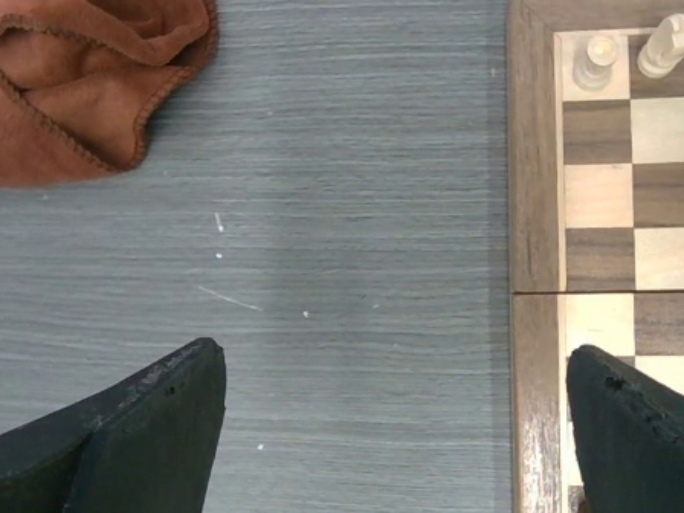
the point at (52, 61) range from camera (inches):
12.9
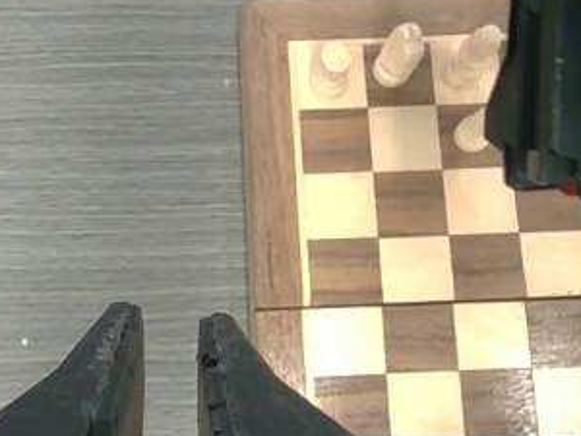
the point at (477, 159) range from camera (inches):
15.1
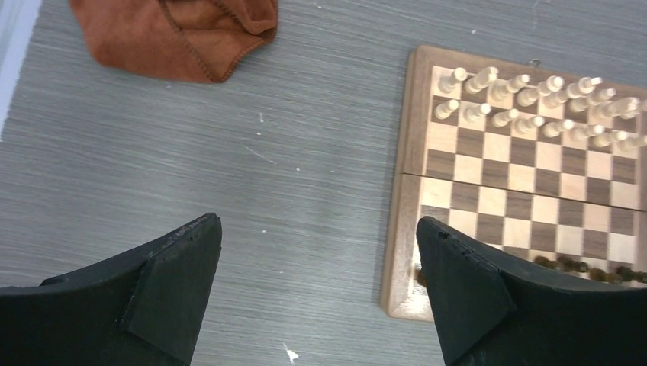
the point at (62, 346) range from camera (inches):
2.4
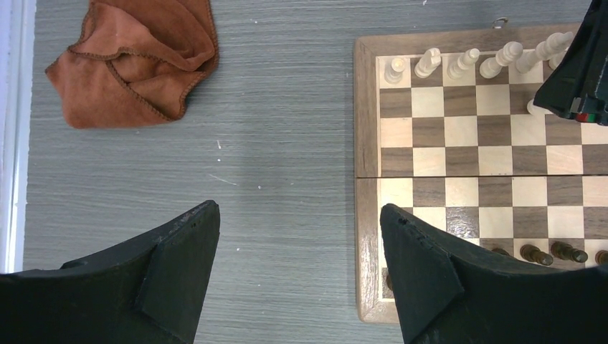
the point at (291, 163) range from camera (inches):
13.4
